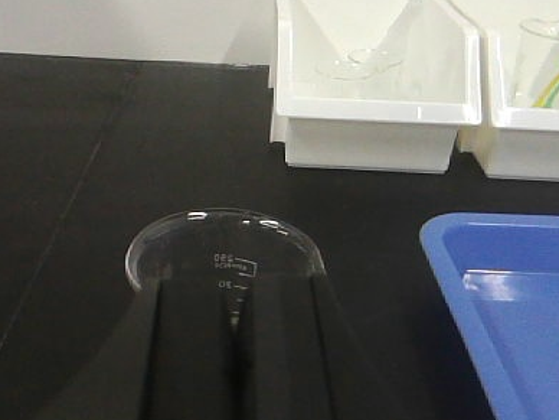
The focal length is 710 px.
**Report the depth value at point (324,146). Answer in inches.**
About 22.0 in.

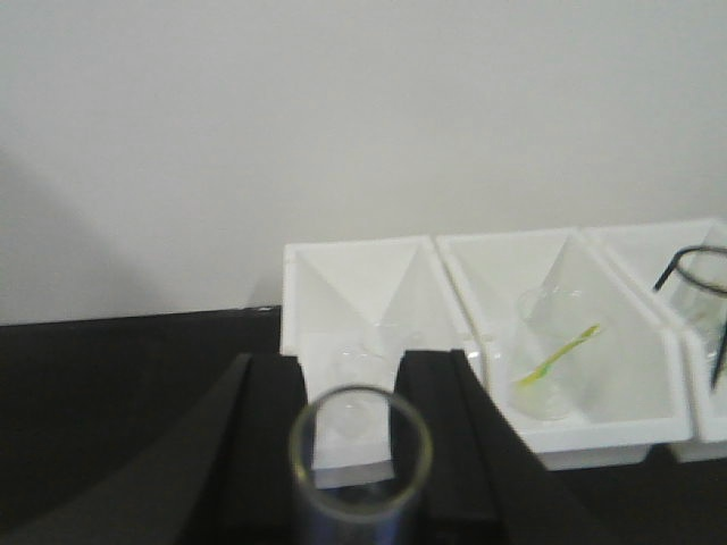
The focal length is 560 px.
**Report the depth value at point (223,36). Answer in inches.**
About 20.9 in.

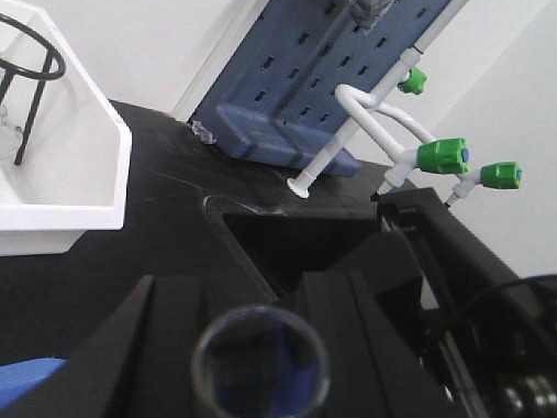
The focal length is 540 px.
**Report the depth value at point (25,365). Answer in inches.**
About 12.2 in.

